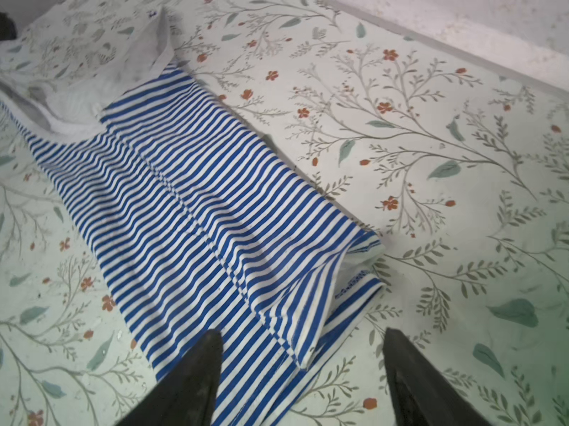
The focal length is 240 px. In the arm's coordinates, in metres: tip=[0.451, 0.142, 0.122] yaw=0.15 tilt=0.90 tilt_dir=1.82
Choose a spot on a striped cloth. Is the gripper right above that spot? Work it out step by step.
Striped cloth: at (224, 249)
Spot straight below the gripper: (318, 337)
Offset right in the picture ≈ -0.087 m
Offset up in the picture ≈ 0.066 m
Picture right, in the arm's axes = (cos(yaw), sin(yaw)) = (cos(0.15), sin(0.15)) = (0.989, 0.149)
Picture up, in the arm's axes = (-sin(yaw), cos(yaw)) = (-0.149, 0.989)
Move = offset right × picture right + offset up × picture up = -0.087 × (0.989, 0.149) + 0.066 × (-0.149, 0.989) = (-0.096, 0.052) m
New position = tip + move = (0.451, 0.142) + (-0.096, 0.052) = (0.355, 0.194) m
Distance to move = √((-0.096)² + 0.052²) = 0.109 m
Lined up (within 0.02 m)? 0.109 ≥ 0.02, so no
